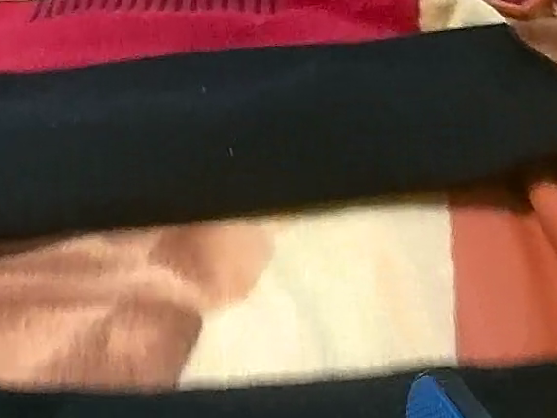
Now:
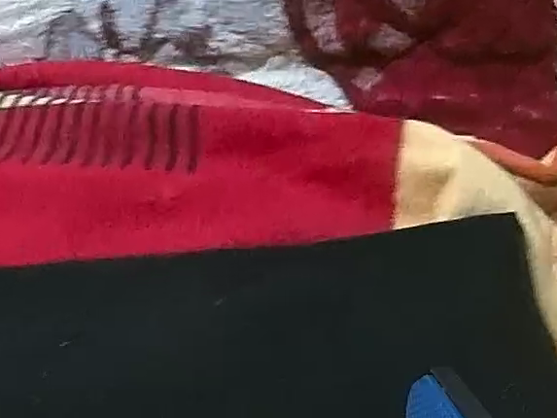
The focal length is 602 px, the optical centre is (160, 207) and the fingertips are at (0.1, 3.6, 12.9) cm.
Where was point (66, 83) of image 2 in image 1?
out of view
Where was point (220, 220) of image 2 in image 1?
[298, 35]
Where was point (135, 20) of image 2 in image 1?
out of view
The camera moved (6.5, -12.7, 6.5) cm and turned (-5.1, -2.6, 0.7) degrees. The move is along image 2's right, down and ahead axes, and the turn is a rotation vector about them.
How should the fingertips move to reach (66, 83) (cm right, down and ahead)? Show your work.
Same point in image 1: out of view, so can't triangulate
Estimated depth ≈ 30.3 cm
Right of the camera ≈ -4.8 cm
Down from the camera ≈ -6.4 cm
Offset = (right, down, depth) - fingertips = (-4.8, -6.4, 30.3) - (0.1, 3.6, 12.9) = (-4.9, -10.0, 17.4) cm
Between the fingers? no
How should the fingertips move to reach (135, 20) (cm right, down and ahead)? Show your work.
Same point in image 1: out of view, so can't triangulate
Estimated depth ≈ 30.4 cm
Right of the camera ≈ -1.3 cm
Down from the camera ≈ -9.8 cm
Offset = (right, down, depth) - fingertips = (-1.3, -9.8, 30.4) - (0.1, 3.6, 12.9) = (-1.4, -13.4, 17.5) cm
Between the fingers? no
